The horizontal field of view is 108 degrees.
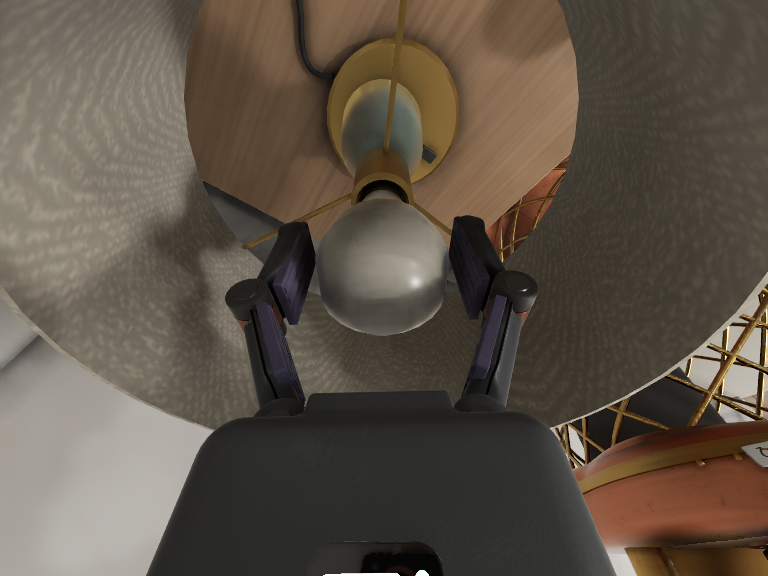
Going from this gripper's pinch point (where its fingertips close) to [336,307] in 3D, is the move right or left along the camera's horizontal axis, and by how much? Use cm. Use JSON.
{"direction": "left", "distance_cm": 1.7}

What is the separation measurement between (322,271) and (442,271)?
4.6 cm

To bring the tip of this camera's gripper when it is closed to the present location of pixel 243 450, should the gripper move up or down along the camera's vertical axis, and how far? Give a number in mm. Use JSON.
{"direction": "down", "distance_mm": 47}

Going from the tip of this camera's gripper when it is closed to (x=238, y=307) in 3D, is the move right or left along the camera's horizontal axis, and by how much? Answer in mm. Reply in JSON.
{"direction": "left", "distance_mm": 48}

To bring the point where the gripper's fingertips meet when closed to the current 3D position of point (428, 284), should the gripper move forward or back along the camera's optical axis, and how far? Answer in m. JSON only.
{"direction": "back", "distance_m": 0.031}

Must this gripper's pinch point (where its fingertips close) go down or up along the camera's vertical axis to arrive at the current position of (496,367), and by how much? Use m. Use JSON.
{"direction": "down", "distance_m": 0.040}

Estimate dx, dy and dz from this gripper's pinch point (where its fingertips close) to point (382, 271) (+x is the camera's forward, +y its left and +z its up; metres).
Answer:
(-0.038, -0.001, -0.012)

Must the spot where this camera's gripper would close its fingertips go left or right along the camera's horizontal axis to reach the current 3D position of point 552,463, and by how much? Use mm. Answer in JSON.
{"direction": "right", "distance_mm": 30}

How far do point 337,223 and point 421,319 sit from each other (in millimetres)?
51

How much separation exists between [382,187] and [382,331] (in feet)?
0.28

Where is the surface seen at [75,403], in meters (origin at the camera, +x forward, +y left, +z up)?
(0.338, 0.371, -0.139)

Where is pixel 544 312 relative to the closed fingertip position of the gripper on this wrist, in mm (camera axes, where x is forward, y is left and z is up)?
(34, -97, -32)

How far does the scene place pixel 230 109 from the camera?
32.6cm

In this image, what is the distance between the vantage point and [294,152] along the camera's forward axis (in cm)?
36.0

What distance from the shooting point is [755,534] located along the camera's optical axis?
31.6cm

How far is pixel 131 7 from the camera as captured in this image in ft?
0.24

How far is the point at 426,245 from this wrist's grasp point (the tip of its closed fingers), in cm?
3.5

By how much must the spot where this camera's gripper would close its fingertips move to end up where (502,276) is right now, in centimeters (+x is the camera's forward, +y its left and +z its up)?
(-3.5, -4.3, -1.4)

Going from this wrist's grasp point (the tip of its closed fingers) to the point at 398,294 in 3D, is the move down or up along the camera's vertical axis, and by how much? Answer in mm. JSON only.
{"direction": "down", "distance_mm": 20}

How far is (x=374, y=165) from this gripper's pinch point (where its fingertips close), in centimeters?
6.3
